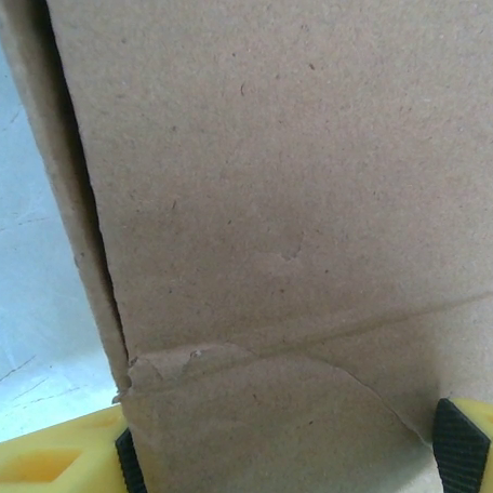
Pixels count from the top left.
Which way and how far, horizontally and vertically, to line the fingers up with the cardboard @ (x=370, y=210)?
(1) right 12 millimetres; up 47 millimetres
(2) right 12 millimetres; down 47 millimetres
1
What's the z-distance of the cardboard @ (x=370, y=210) from the camera?
(1) 167 millimetres
(2) 76 millimetres
2
